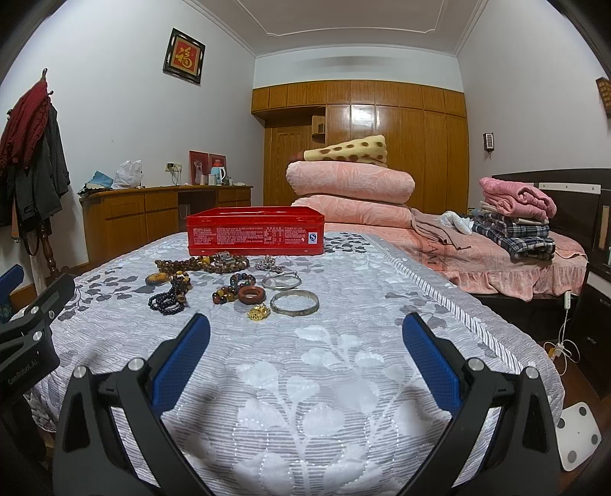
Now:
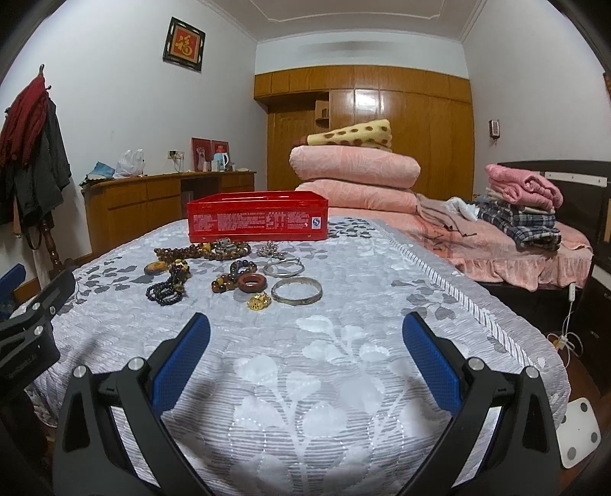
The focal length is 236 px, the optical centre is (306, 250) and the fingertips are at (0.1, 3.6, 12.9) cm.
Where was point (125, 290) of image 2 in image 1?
[127, 299]
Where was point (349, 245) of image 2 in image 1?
[345, 260]
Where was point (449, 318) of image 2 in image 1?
[441, 327]
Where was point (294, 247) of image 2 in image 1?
[291, 261]
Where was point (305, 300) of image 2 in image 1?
[303, 311]
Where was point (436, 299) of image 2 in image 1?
[428, 309]
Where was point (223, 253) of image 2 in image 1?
[223, 266]
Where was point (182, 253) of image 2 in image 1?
[182, 266]
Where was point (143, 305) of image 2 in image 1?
[145, 314]
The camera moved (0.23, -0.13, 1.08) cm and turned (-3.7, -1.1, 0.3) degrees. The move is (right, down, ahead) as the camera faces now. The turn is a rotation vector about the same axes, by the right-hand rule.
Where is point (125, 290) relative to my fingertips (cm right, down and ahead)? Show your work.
Match in image 1: (127, 299)
Lens distortion: too large to triangulate
Depth ≈ 19.9 cm
Right of the camera ≈ -20.0 cm
Down from the camera ≈ 4.4 cm
From the fingertips = (right, down, depth) - fingertips = (-20.0, 4.4, 19.9) - (0.1, 3.6, 12.9) = (-20.1, 0.8, 7.0) cm
Would closing now pinch that exact spot? no
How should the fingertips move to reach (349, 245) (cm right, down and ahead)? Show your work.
Match in image 1: (345, 260)
Lens distortion: small
Without the rotation = (345, 260) rotated by (3.7, 1.1, -0.3) degrees = (350, 245)
Shift in x = 350 - 349 = 1 px, too small to triangulate
Depth ≈ 36.9 cm
Right of the camera ≈ 6.9 cm
Down from the camera ≈ -0.7 cm
From the fingertips = (right, down, depth) - fingertips = (6.9, -0.7, 36.9) - (0.1, 3.6, 12.9) = (6.8, -4.3, 24.0) cm
Would closing now pinch that exact spot? no
